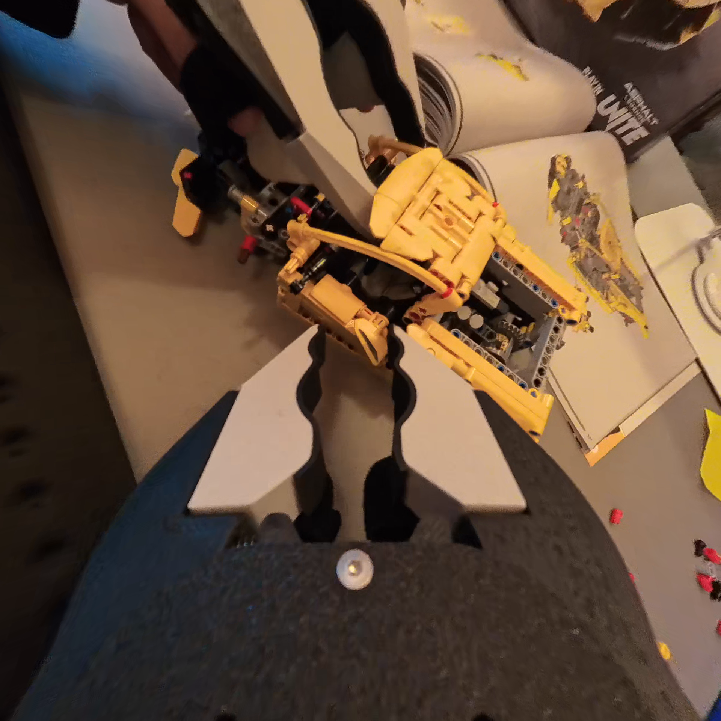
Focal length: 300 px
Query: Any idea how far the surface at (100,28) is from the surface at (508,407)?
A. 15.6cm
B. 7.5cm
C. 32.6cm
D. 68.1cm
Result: C. 32.6cm
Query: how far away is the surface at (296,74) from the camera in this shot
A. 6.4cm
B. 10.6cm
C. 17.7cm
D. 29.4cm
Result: B. 10.6cm
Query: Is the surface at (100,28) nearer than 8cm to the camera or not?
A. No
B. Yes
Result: A. No
